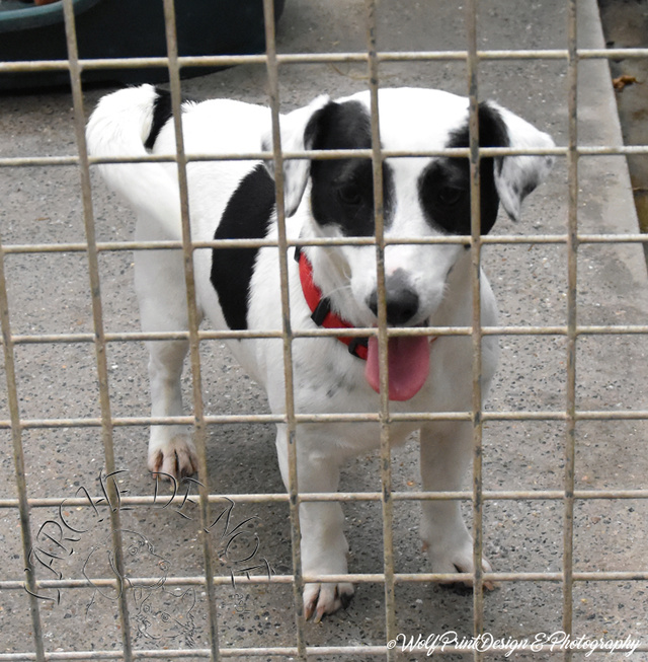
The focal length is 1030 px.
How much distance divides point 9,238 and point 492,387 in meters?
2.22

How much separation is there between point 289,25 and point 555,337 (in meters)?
3.23

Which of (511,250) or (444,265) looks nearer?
(444,265)

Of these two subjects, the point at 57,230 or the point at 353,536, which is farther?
the point at 57,230

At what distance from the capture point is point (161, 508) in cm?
313

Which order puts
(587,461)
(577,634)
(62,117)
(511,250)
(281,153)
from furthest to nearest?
(62,117)
(511,250)
(587,461)
(577,634)
(281,153)

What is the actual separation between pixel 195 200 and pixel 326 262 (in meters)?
0.75

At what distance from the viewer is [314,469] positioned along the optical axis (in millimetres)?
2574

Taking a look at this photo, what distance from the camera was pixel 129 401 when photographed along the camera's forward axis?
3592 mm

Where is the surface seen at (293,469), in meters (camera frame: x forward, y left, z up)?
(1.99, 0.06, -0.27)

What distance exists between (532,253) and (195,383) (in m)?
2.67

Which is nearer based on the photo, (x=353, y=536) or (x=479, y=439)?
(x=479, y=439)

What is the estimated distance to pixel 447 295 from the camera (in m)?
2.41

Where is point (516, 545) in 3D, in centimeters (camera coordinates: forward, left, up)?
(291, -54, -61)

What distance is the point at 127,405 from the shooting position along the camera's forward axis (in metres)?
3.58

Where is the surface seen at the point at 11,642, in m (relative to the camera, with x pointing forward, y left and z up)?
(2.63, 0.80, -0.79)

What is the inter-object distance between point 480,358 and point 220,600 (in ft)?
4.09

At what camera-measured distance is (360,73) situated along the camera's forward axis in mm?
5684

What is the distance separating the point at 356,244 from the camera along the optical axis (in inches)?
70.9

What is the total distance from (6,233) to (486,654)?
293 centimetres

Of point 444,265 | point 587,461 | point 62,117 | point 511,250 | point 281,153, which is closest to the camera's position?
point 281,153

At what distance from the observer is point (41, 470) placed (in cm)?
324

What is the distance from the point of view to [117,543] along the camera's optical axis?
2.07 meters
